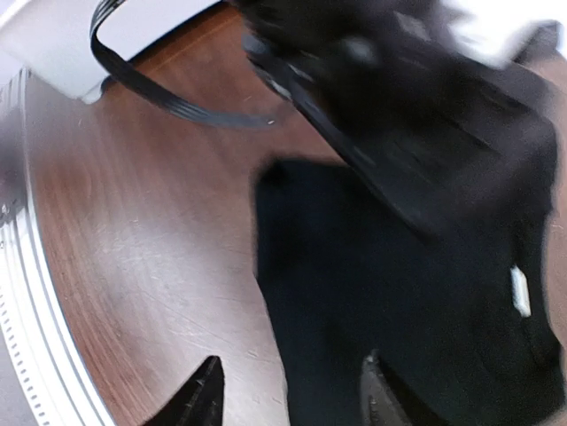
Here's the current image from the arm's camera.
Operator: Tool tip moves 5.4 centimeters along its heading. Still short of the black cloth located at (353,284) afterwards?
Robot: yes
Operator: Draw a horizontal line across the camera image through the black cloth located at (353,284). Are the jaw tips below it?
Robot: yes
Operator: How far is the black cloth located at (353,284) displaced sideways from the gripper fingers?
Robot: 4.6 centimeters right
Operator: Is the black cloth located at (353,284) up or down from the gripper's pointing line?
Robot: down
